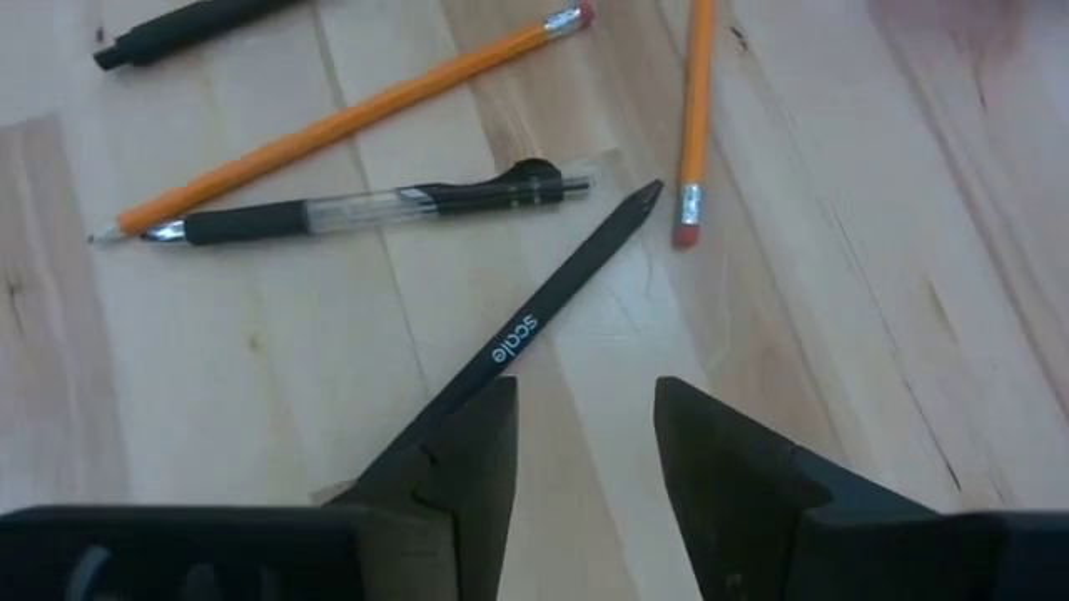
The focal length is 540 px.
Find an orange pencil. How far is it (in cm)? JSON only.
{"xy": [197, 192], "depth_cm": 17.7}
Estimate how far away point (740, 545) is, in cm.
7.1
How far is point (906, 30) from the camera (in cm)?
20.2
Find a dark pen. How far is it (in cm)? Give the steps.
Pixel: (531, 184)
Endpoints: (142, 233), (579, 176)
Apparent size = √((579 − 142)² + (233 − 176)²) = 441 px
Real size ≈ 14.4 cm
Distance from the camera = focal length × real size ÷ apparent size = 540 × 14.4 ÷ 441 = 17.6 cm
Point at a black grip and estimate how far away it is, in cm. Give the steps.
Pixel: (276, 219)
Endpoints: (186, 231), (306, 216)
Apparent size = √((306 − 186)² + (231 − 216)²) = 121 px
Real size ≈ 3.8 cm
Distance from the camera = focal length × real size ÷ apparent size = 540 × 3.8 ÷ 121 = 17.0 cm
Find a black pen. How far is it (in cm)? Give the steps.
Pixel: (595, 251)
Endpoints: (411, 443), (662, 182)
Apparent size = √((662 − 411)² + (443 − 182)²) = 362 px
Real size ≈ 11.7 cm
Distance from the camera = focal length × real size ÷ apparent size = 540 × 11.7 ÷ 362 = 17.5 cm
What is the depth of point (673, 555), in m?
0.17
